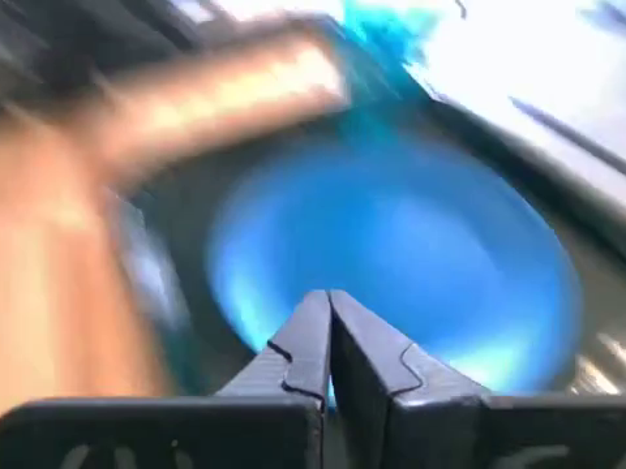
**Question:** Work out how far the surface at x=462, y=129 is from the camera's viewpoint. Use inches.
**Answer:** Roughly 16.2 inches from the viewpoint.

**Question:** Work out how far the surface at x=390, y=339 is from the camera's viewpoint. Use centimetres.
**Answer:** It's about 7.7 centimetres away.

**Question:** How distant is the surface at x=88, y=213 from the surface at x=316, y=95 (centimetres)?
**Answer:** Straight line: 25.4 centimetres.

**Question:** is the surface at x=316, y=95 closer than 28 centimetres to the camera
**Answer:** Nope.

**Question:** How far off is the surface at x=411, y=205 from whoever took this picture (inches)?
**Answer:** It's about 13.2 inches away.

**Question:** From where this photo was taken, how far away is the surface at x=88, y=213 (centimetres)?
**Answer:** Roughly 34.5 centimetres.

